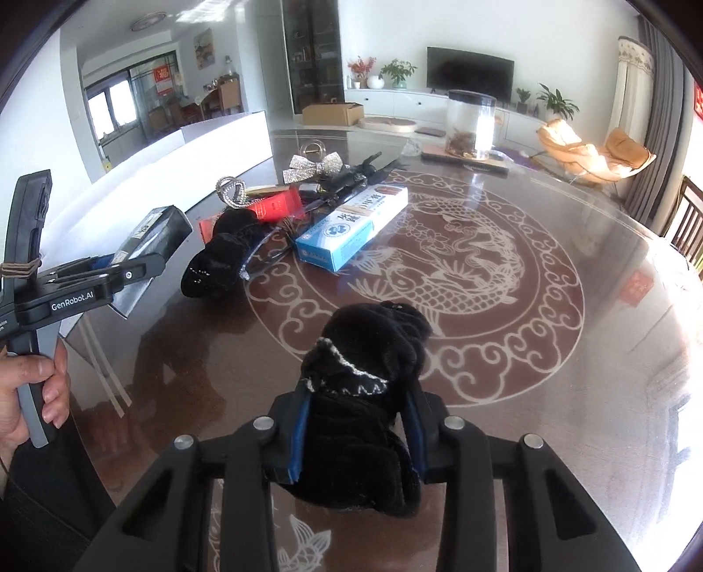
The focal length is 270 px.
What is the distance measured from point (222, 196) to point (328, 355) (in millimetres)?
273

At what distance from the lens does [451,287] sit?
22.1 centimetres

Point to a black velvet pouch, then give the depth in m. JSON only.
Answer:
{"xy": [364, 396], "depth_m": 0.098}

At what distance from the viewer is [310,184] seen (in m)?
0.312

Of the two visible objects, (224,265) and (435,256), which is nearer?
(224,265)

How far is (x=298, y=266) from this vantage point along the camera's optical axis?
247 millimetres

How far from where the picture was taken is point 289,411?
0.275 ft

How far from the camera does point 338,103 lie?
2.418 metres

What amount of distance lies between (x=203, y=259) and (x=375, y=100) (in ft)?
10.267

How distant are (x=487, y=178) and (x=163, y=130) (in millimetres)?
5585

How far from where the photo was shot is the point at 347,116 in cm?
237.5

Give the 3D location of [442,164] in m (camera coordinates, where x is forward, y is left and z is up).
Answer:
(0.403, -0.146, 0.234)

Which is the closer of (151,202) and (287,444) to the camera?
(287,444)

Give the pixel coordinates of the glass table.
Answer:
(548, 374)

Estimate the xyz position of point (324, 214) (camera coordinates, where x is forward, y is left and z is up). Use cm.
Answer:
(30.2, 3.6, 10.2)

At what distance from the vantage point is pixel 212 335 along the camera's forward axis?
200 mm

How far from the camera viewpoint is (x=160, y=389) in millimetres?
167

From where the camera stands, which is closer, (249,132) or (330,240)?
(330,240)

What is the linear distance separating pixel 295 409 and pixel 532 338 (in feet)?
0.620
